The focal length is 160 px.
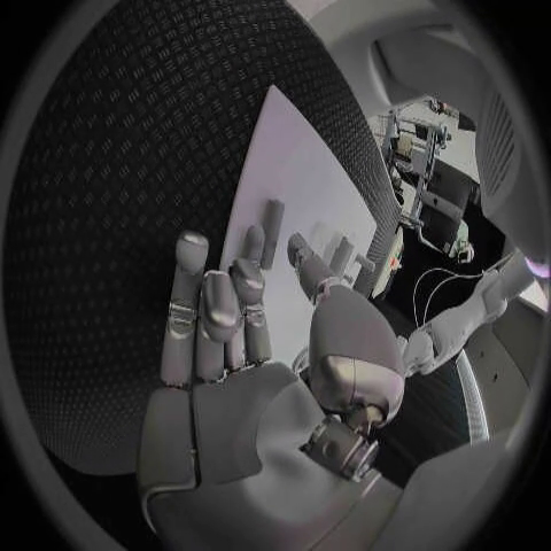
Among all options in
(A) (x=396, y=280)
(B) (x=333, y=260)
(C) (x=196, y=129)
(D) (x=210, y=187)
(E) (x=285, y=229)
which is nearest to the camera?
(C) (x=196, y=129)

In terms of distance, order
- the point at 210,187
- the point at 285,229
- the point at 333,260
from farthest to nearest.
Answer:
the point at 333,260 → the point at 285,229 → the point at 210,187

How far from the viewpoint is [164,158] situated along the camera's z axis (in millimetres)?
71

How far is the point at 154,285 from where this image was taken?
0.316ft

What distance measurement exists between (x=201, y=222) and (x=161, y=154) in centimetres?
4.8

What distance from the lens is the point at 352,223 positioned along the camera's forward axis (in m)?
0.24

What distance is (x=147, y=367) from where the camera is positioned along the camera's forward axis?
113 mm

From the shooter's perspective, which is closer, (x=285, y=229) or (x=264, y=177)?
(x=264, y=177)

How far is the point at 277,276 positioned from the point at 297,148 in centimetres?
10.8

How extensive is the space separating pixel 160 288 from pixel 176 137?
88mm

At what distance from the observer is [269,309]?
185mm

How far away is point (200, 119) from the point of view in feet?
0.24

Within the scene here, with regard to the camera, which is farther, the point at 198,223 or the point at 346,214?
the point at 346,214

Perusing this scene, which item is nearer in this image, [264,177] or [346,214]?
[264,177]

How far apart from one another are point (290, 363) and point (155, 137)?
1.184 ft

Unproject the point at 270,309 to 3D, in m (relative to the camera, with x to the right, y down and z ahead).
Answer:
(-0.002, 0.034, 0.186)

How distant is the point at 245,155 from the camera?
101mm

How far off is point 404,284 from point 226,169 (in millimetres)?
2864

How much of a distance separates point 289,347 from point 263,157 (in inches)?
9.98

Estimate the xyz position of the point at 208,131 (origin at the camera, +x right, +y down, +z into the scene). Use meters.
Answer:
(-0.042, -0.076, 0.079)

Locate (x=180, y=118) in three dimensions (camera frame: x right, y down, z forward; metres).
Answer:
(-0.057, -0.078, 0.066)

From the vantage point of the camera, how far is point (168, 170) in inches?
2.96

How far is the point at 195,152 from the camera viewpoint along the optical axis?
0.266 feet
